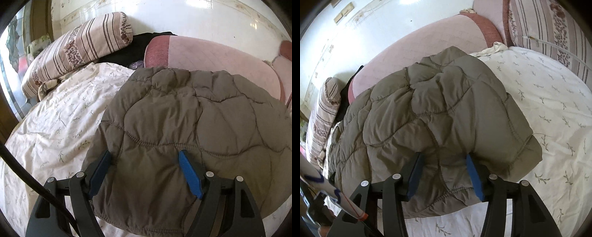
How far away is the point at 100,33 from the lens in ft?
1.067

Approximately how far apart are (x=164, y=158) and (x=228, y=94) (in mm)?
152

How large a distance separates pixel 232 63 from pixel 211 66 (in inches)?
4.37

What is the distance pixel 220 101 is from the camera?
147mm

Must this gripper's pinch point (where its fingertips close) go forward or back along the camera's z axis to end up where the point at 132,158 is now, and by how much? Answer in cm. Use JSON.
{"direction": "back", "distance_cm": 1.9}

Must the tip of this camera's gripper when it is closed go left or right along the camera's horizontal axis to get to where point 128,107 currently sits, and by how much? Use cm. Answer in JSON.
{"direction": "left", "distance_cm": 2.4}

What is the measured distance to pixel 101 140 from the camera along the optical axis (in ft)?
0.423

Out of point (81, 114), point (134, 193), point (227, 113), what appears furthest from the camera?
point (81, 114)

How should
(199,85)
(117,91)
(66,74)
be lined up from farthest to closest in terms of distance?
(66,74)
(117,91)
(199,85)

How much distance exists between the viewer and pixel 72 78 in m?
0.395

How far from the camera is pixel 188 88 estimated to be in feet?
0.597

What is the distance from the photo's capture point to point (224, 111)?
0.125m

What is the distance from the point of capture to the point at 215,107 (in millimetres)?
134

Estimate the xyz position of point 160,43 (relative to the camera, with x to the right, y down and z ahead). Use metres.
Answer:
(0.064, -0.324, 0.378)

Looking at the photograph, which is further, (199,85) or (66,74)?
(66,74)

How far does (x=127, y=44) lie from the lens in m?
0.405

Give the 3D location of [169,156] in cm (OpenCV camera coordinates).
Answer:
(2.4, 3.5, 10.8)

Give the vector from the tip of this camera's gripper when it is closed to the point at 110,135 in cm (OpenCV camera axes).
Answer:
(-4.2, -1.8, 0.1)

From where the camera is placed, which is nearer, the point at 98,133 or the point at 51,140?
the point at 98,133

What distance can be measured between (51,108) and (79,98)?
0.459 ft

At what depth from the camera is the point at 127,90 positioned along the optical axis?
17.8 centimetres

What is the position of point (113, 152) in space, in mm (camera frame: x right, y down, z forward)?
(-36, 34, 117)

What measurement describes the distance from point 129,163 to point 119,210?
0.167ft

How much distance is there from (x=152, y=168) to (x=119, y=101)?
0.352 ft

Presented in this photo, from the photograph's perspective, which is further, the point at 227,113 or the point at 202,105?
the point at 202,105

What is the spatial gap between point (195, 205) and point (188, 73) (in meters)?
0.228

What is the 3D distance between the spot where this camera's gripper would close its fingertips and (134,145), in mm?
18
